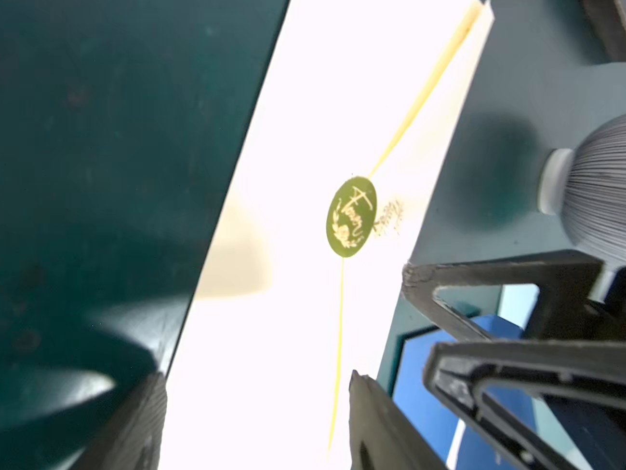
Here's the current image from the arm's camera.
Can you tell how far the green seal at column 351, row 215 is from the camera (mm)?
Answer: Approximately 132 mm.
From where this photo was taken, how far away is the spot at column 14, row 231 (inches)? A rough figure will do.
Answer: It's roughly 2 in from the lens.
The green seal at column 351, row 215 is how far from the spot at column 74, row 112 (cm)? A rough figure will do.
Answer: About 10 cm.
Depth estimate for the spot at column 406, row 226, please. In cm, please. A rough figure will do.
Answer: The camera is 16 cm from the spot at column 406, row 226.
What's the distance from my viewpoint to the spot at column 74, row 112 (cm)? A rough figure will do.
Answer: It's 6 cm away.
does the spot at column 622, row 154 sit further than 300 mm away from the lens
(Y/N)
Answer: N
